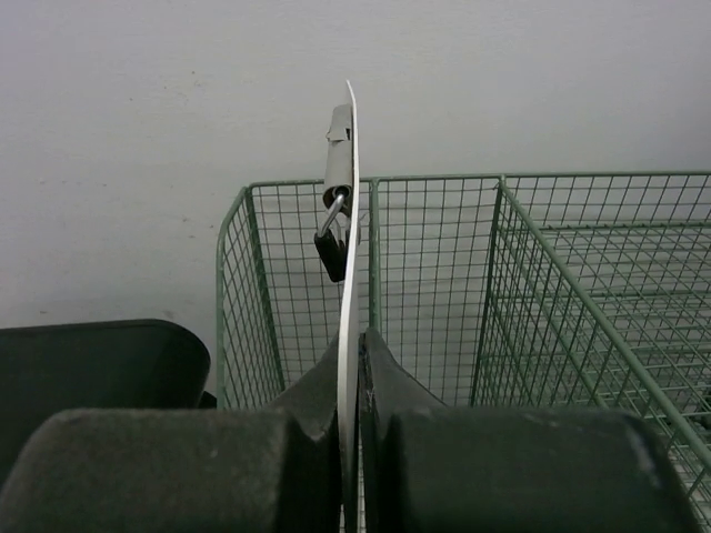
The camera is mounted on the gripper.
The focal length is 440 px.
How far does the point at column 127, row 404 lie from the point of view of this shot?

Close to 22.2 cm.

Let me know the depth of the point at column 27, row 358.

I'd estimate 24.8 cm.

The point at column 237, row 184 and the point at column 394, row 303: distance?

15.2 cm

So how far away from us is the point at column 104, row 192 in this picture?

Somewhere near 30.6 cm.

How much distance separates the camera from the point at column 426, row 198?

The point at column 426, row 198 sits about 30.8 cm away.

